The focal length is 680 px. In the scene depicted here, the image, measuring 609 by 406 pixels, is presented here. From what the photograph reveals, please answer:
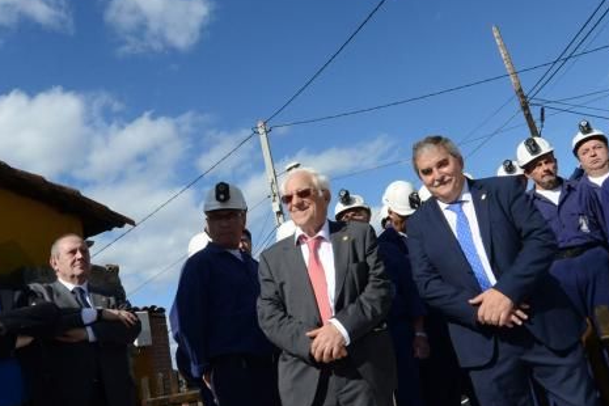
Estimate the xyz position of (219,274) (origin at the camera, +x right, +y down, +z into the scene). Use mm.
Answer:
(-494, 412, 3858)

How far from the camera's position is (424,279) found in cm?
372

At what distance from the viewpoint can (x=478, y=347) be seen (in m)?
3.47

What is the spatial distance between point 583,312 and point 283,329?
2.79m

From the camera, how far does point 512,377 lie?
3.43 meters

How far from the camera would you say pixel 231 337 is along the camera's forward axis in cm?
367

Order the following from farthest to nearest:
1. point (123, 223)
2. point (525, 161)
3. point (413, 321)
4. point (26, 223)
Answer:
point (123, 223) > point (26, 223) > point (525, 161) > point (413, 321)

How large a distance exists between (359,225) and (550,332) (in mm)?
1015

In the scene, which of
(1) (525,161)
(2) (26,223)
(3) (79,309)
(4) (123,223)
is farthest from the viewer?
(4) (123,223)

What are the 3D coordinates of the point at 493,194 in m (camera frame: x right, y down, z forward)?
(0.92, -0.03, 3.65)

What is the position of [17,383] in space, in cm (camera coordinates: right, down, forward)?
(-132, 83, 293)

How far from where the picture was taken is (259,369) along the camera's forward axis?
3.69 m

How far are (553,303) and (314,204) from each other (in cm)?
122

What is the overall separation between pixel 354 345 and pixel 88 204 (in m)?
6.45

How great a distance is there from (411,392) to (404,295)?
2.37ft

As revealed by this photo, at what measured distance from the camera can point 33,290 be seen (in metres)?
3.42

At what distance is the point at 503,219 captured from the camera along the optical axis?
3.61 meters

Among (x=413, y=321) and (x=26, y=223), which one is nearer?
(x=413, y=321)

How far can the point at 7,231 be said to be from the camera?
785 cm

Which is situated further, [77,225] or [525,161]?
[77,225]

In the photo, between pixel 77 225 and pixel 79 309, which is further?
pixel 77 225

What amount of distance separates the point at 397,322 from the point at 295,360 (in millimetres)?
1981

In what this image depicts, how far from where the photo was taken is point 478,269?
3.57 metres
